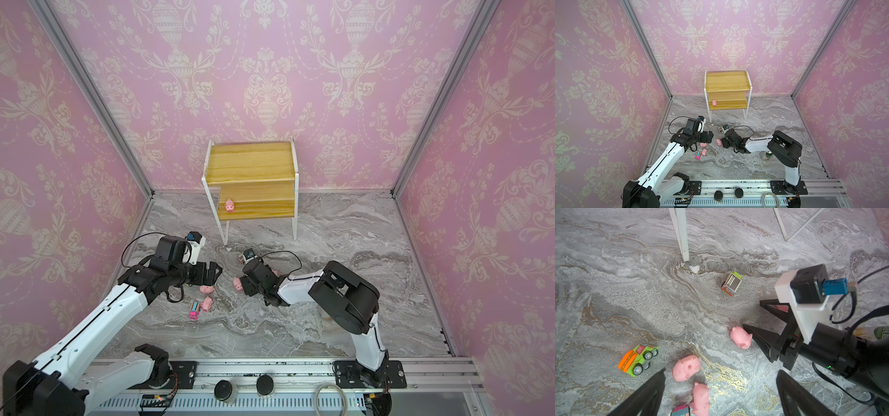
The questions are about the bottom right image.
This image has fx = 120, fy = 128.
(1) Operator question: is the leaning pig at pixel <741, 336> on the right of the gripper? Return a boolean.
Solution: True
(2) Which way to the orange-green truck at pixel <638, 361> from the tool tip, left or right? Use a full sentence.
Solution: Measured against the claw, the orange-green truck at pixel <638, 361> lies left.
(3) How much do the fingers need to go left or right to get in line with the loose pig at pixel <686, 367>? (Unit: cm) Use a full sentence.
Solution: Compared with the fingertips, the loose pig at pixel <686, 367> sits off to the side by 5.6 cm to the left.
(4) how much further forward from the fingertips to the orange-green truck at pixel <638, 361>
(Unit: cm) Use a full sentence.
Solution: The fingertips would draw even with the orange-green truck at pixel <638, 361> after a forward move of 6.3 cm.
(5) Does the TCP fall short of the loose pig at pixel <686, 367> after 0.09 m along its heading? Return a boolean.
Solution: False
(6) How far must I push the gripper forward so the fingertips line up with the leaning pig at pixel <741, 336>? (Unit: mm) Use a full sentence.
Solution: The axial distance from the jaws to the leaning pig at pixel <741, 336> is 114 mm.
